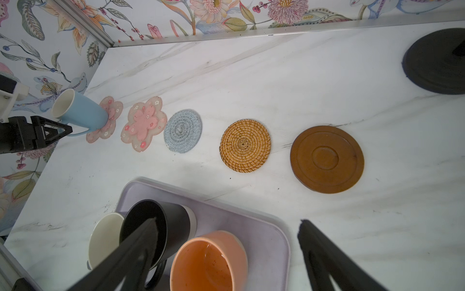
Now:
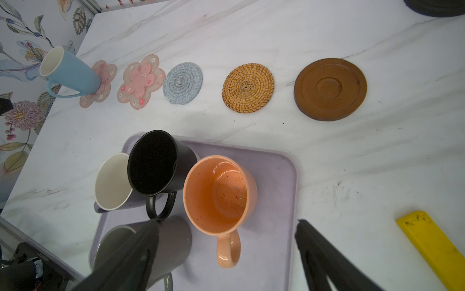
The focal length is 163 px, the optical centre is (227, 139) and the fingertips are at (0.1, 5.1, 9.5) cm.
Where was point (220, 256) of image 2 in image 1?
out of view
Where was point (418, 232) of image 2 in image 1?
out of view
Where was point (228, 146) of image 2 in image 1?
[222, 207]
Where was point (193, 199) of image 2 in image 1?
[180, 279]
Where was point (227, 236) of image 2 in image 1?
out of view
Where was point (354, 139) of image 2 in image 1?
[351, 218]
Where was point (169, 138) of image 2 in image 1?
[160, 210]
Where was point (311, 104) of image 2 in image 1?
[306, 173]
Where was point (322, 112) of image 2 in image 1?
[318, 184]
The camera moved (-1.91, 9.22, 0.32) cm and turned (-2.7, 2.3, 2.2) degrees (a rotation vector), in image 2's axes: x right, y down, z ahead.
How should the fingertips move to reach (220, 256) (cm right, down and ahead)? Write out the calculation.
Same point in image 1: out of view, so can't triangulate
Estimated depth: about 18.7 cm
Right of the camera: about -0.8 cm
Down from the camera: about 12.5 cm
Offset = (right, down, depth) - fingertips = (-0.8, 12.5, 18.7) - (0.1, 5.1, 9.5) = (-0.9, 7.4, 9.2) cm
Would the fingertips close on that exact spot? no
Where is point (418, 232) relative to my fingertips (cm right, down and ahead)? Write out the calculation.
Same point in image 1: out of view, so can't triangulate
Estimated depth: about 19.5 cm
Right of the camera: about 22.9 cm
Down from the camera: about 10.4 cm
Offset = (right, down, depth) - fingertips = (22.9, 10.4, 19.5) - (0.1, 5.1, 9.5) = (22.8, 5.3, 10.0) cm
Would the fingertips close on that exact spot? no
